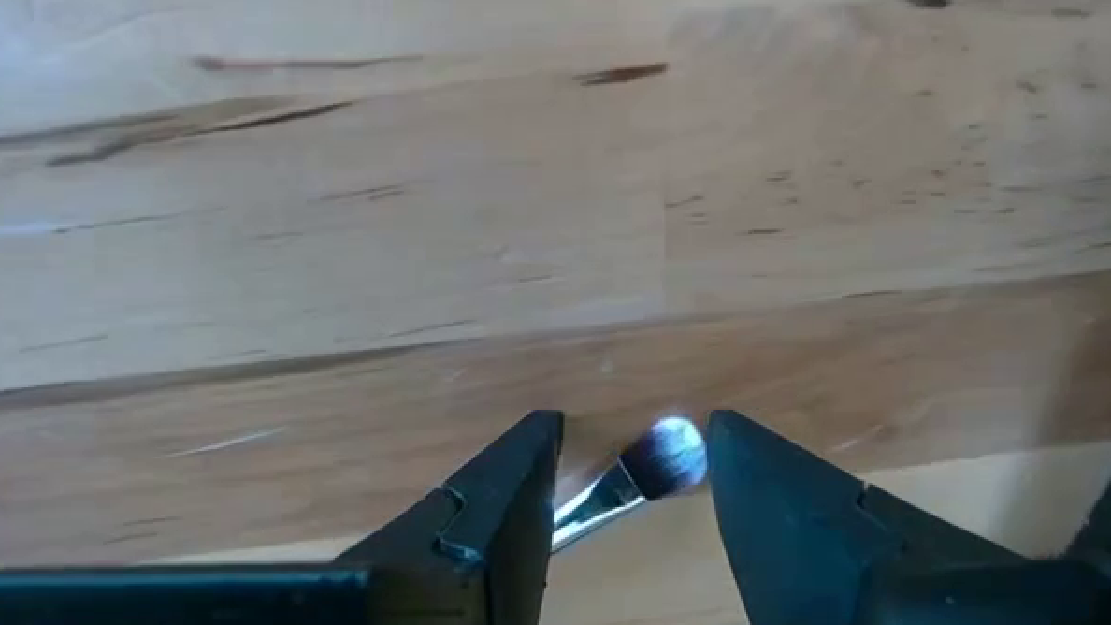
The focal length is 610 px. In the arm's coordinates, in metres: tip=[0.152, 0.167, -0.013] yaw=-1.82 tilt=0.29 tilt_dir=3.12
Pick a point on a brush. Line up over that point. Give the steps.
Brush: pixel (657, 468)
Where the gripper would land: (640, 433)
Offset right in the image: about 0.004 m
Offset up in the image: about -0.007 m
Image right, in the arm's axes = (cos(yaw), sin(yaw)) = (cos(-1.82), sin(-1.82)) = (-0.247, -0.969)
Image up, in the arm's axes = (-sin(yaw), cos(yaw)) = (0.969, -0.247)
Move = offset right * image right + offset up * image up = 0.004 * (-0.247, -0.969) + (-0.007) * (0.969, -0.247) = (-0.008, -0.002) m
New position = tip + move = (0.152, 0.167) + (-0.008, -0.002) = (0.144, 0.165) m
Distance to move = sqrt((-0.008)^2 + (-0.002)^2) = 0.008 m
Already lined up (within 0.02 m)? 0.008 < 0.02, so yes
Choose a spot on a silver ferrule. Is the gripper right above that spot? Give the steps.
Silver ferrule: pixel (612, 496)
Where the gripper would land: (640, 433)
Offset right in the image: about -0.005 m
Offset up in the image: about -0.015 m
Image right, in the arm's axes = (cos(yaw), sin(yaw)) = (cos(-1.82), sin(-1.82)) = (-0.247, -0.969)
Image up, in the arm's axes = (-sin(yaw), cos(yaw)) = (0.969, -0.247)
Move = offset right * image right + offset up * image up = -0.005 * (-0.247, -0.969) + (-0.015) * (0.969, -0.247) = (-0.013, 0.009) m
New position = tip + move = (0.152, 0.167) + (-0.013, 0.009) = (0.139, 0.176) m
Distance to move = sqrt((-0.013)^2 + 0.009^2) = 0.016 m
Lined up (within 0.02 m)? 0.016 < 0.02, so yes
